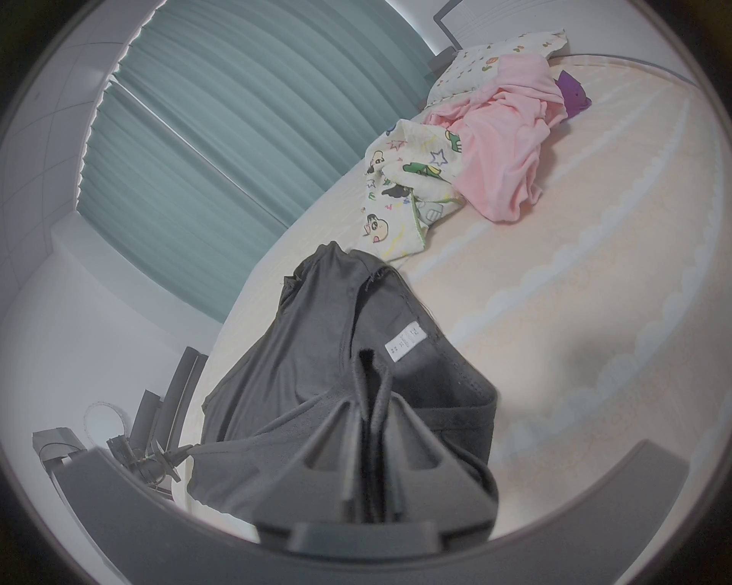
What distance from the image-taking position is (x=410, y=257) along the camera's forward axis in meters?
0.21

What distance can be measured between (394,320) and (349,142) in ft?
5.05

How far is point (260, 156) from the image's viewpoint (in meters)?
1.19

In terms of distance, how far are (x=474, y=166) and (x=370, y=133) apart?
1.47 metres

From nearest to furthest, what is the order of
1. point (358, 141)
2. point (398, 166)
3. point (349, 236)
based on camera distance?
point (398, 166) → point (349, 236) → point (358, 141)

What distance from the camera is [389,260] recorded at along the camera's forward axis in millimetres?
215

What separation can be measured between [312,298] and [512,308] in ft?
0.80

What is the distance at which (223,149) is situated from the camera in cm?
107.8

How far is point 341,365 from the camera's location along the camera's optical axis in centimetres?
17.9

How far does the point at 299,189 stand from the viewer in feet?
4.61

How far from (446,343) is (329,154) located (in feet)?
5.18

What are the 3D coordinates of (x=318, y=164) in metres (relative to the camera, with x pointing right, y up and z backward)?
(-0.352, 0.952, -1.299)

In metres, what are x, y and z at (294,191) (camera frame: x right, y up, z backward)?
(-0.562, 0.797, -1.408)

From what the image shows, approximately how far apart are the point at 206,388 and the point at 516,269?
0.87 meters

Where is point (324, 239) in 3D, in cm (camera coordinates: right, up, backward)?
(-9.9, 12.6, -45.9)

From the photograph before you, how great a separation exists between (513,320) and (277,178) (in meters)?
1.70

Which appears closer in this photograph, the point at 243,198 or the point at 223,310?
the point at 243,198

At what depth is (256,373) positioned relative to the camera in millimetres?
292

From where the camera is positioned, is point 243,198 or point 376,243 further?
point 243,198

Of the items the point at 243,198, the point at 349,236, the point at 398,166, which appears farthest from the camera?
the point at 243,198

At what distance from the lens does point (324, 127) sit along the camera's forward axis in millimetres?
1128

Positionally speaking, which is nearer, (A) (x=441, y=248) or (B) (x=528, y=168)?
(B) (x=528, y=168)

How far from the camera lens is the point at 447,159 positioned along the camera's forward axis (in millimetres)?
195
